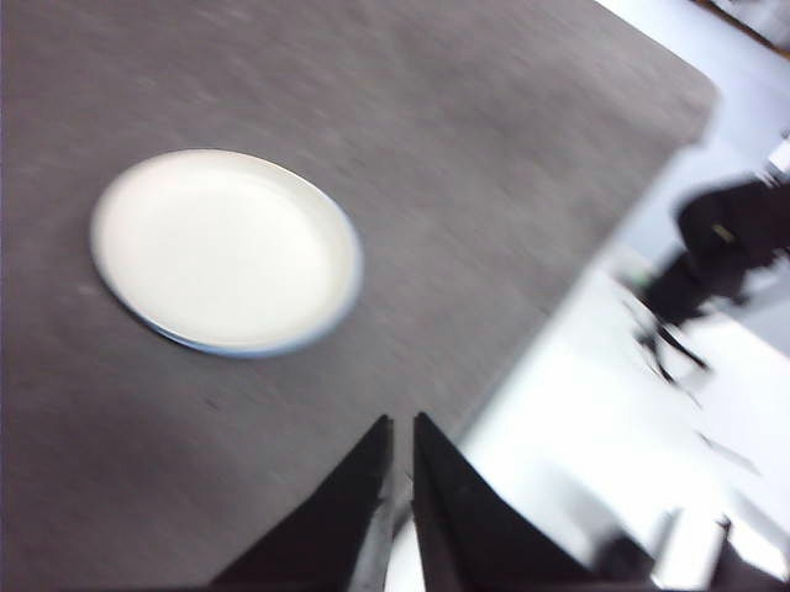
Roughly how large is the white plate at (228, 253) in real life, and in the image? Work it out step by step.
True span ≈ 23.6 cm
Opposite edges: (95, 209), (355, 296)
Span in the image = √((355 − 95)² + (296 − 209)²) = 274 px
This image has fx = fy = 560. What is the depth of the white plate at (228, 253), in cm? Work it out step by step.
Depth = focal length × true span ÷ span in the image = 560 × 23.6 ÷ 274 = 48.2 cm
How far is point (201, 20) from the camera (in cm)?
66.3
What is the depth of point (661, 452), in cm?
49.4
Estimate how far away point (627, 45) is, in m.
0.896
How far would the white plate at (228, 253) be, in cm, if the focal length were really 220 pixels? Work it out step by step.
Depth = focal length × true span ÷ span in the image = 220 × 23.6 ÷ 274 = 18.9 cm
